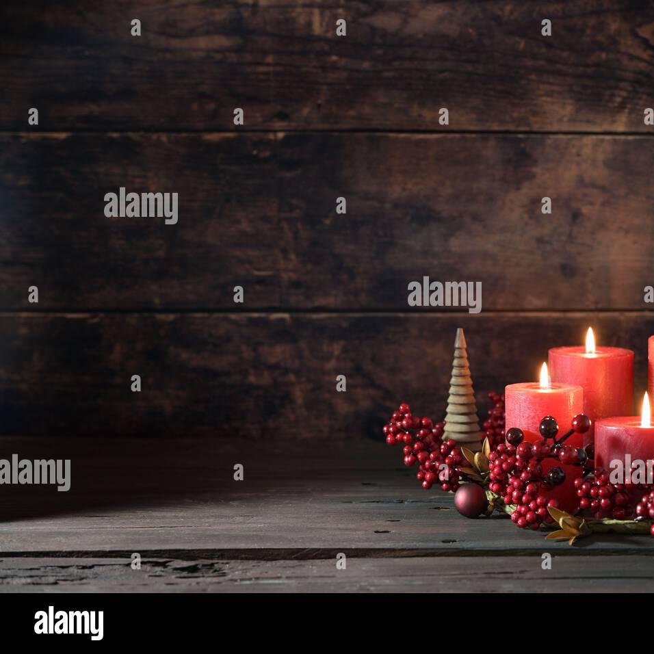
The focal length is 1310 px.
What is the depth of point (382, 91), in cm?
143.9
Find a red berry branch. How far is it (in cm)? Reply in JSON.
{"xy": [593, 488], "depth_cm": 105.7}
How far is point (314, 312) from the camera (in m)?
1.464
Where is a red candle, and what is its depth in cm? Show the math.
Position in the image: (529, 423)
Edges: (543, 364), (574, 509)
Apparent size = √((574 - 543)² + (509 - 364)²) = 148 px
Real size ≈ 12.6 cm
Depth = focal length × real size / apparent size = 1310 × 12.6 / 148 = 111.5 cm
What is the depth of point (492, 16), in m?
1.430
